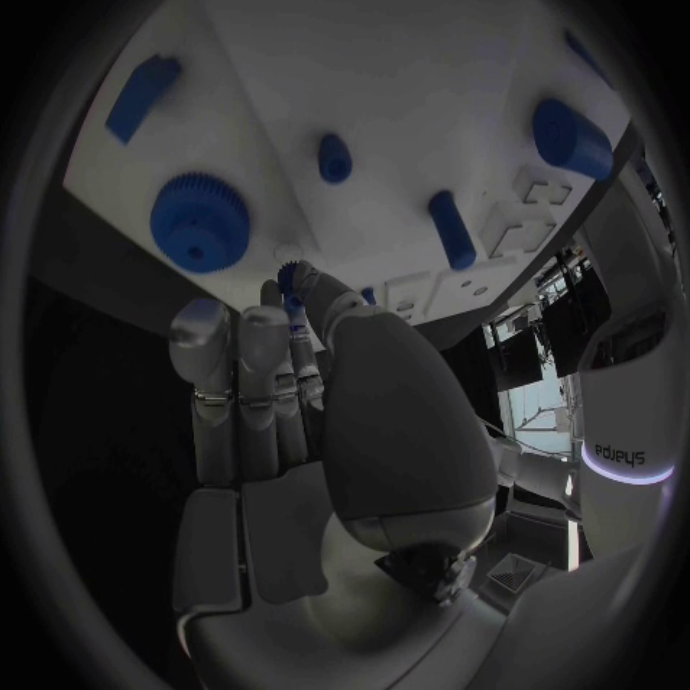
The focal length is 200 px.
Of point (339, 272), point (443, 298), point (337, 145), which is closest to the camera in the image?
point (337, 145)

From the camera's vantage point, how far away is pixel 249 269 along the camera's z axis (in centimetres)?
14.2

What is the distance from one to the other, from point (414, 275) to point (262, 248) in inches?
5.92

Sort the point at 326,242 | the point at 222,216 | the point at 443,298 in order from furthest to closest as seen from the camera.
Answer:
the point at 443,298, the point at 326,242, the point at 222,216

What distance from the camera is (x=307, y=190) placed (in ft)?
0.27

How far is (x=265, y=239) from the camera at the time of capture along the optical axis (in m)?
0.12

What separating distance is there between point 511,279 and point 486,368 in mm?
1354

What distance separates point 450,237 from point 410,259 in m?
0.08

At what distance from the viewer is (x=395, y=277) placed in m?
0.20

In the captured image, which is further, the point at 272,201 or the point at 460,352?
the point at 460,352

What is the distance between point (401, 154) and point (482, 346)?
164.6 cm

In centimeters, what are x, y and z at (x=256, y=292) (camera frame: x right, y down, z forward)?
(-8.4, -4.0, 17.2)

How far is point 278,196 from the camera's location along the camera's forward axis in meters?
0.10

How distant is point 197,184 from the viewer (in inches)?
2.58

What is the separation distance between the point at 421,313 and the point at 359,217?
21.8cm

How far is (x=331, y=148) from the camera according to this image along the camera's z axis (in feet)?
0.20

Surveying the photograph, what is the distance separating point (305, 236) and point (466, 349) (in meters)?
1.59

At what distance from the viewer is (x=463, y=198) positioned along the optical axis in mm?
97

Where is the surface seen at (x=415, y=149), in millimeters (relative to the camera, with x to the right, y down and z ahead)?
(34, -74, 71)

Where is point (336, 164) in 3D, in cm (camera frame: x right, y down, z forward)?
(-0.3, -5.5, 6.2)

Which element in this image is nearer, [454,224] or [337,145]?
[337,145]

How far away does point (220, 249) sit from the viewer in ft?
0.30
